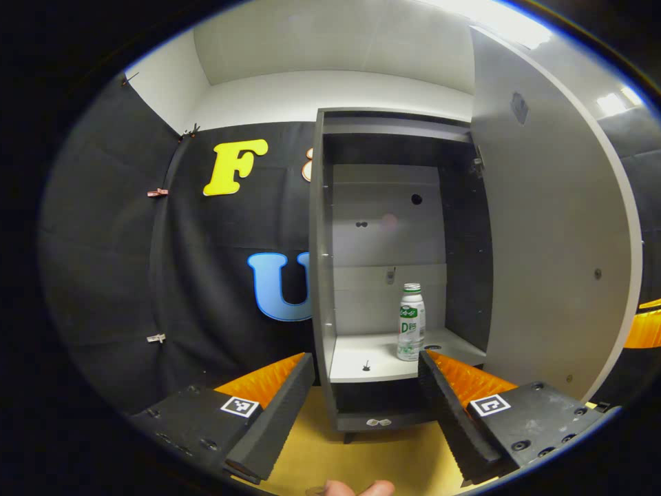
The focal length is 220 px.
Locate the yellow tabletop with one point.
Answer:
(365,455)

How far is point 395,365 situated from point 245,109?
1.46 metres

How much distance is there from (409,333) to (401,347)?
4.9 centimetres

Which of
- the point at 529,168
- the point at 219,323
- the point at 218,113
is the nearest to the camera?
the point at 529,168

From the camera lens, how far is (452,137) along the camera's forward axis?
40.9 centimetres

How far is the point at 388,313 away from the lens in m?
0.63

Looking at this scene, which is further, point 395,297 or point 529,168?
point 395,297

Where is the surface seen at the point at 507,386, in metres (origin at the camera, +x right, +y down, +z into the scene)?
(0.084, 0.080, 0.061)

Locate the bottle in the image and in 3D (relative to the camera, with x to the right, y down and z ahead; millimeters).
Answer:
(411, 322), at (168, 182, 421)

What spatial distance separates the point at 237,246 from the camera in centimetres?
84.4

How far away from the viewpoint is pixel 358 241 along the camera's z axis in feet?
2.17

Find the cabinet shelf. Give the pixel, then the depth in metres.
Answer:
(365, 355), 0.474 metres

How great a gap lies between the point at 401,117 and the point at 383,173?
27.7cm

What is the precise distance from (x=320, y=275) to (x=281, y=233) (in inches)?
20.30

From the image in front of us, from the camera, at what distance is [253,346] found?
0.81m

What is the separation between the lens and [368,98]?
95.3 cm

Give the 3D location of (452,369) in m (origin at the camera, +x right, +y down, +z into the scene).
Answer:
(0.070, 0.084, 0.098)

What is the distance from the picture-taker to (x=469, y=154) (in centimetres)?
43.1

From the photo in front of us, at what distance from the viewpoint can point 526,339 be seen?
0.764 ft

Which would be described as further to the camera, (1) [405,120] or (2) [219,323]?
(2) [219,323]
